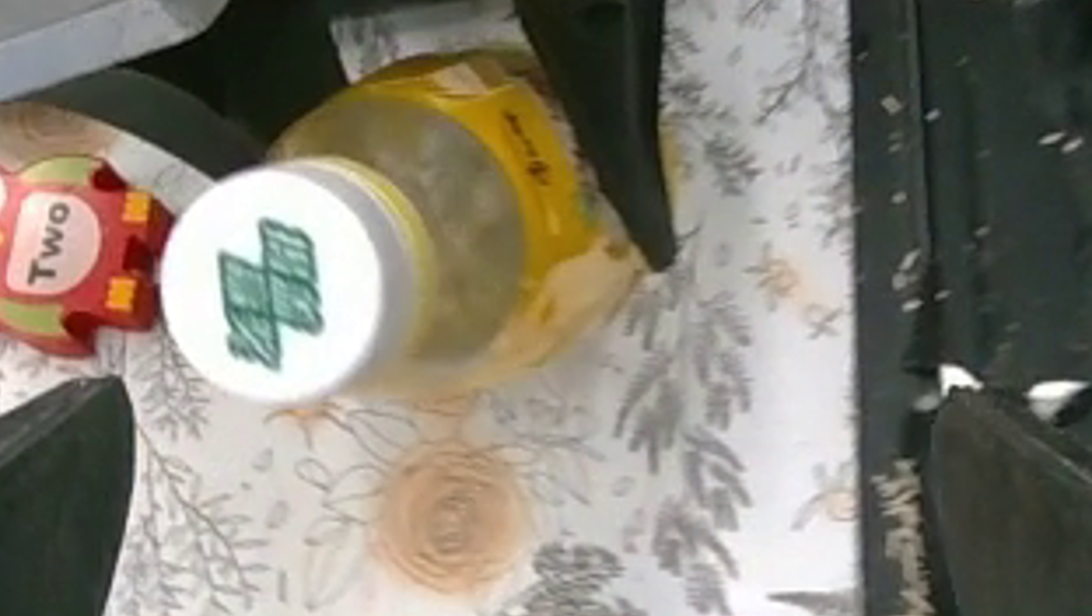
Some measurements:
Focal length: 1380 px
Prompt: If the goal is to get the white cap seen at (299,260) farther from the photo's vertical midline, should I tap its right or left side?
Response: Right

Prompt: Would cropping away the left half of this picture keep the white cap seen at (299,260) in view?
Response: No

